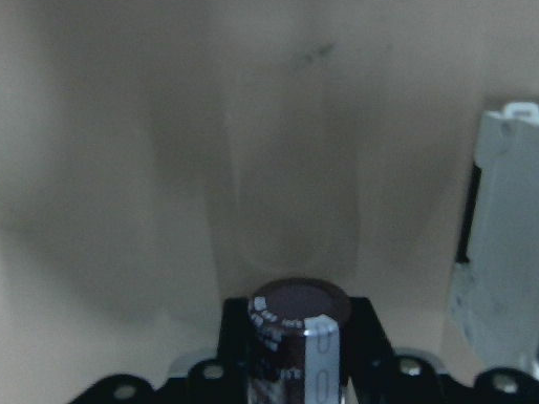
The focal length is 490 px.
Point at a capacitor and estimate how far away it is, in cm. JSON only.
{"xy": [300, 315], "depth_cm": 13.2}
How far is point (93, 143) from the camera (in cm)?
13.3
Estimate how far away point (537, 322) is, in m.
0.129
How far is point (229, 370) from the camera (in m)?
0.113
